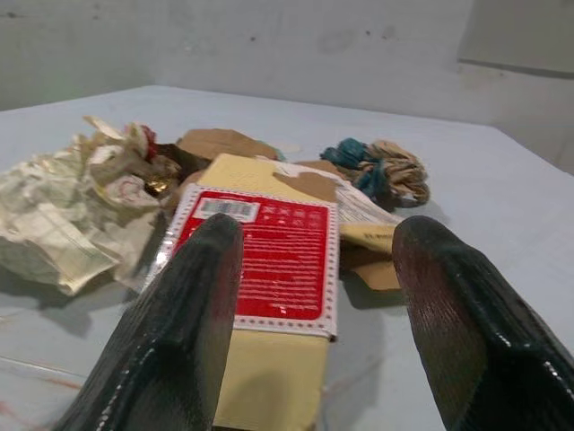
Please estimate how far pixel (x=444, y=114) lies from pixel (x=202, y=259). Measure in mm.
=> ~923 millimetres
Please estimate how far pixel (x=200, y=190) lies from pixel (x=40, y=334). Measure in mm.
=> ~102 millimetres
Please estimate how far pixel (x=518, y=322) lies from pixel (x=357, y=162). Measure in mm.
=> ~287 millimetres
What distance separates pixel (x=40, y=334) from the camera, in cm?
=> ~15.8 centimetres
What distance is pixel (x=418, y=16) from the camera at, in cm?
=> ~82.4 centimetres
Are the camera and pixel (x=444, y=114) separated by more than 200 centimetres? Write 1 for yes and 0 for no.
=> 0
